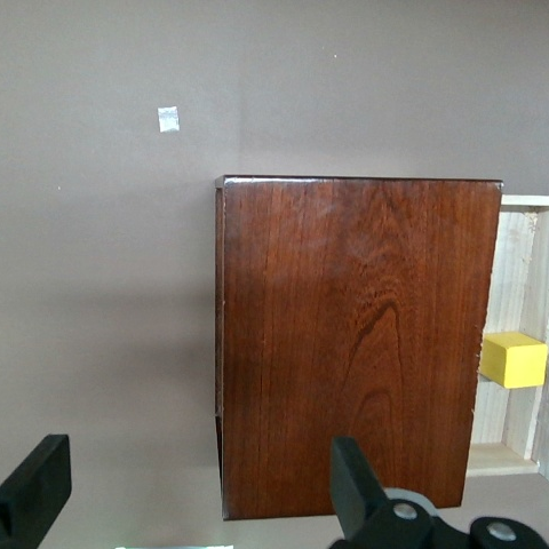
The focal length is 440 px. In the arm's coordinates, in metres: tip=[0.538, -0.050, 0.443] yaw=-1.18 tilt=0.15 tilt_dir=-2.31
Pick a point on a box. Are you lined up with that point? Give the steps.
Box: pixel (352, 344)
Where the gripper would land: (200, 252)
Gap right in the image ≈ 0.142 m
Gap up in the image ≈ -0.061 m
Image right, in the arm's axes = (cos(yaw), sin(yaw)) = (cos(-1.18), sin(-1.18)) = (0.381, -0.925)
Image up, in the arm's axes = (-sin(yaw), cos(yaw)) = (0.925, 0.381)
Move = gap right × image right + gap up × image up = 0.142 × (0.381, -0.925) + (-0.061) × (0.925, 0.381) = (-0.002, -0.155) m
Goal = tip + move = (0.538, -0.050) + (-0.002, -0.155) = (0.536, -0.205) m
Length of the move = √((-0.002)² + (-0.155)²) = 0.155 m
Lined up (within 0.02 m)? 0.155 ≥ 0.02, so no
